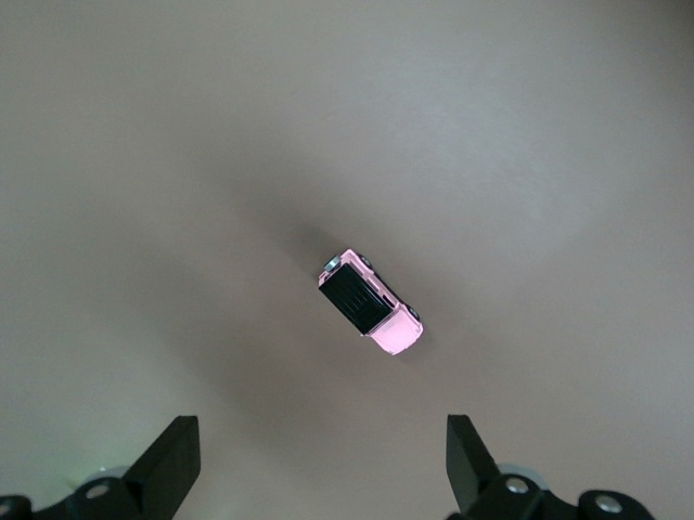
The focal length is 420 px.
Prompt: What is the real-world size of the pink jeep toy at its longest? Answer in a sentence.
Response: I'd say 5.1 inches.

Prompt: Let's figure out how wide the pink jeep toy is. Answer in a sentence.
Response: My estimate is 2.2 inches.

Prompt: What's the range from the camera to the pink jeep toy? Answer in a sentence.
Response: It's roughly 17.0 inches from the lens.

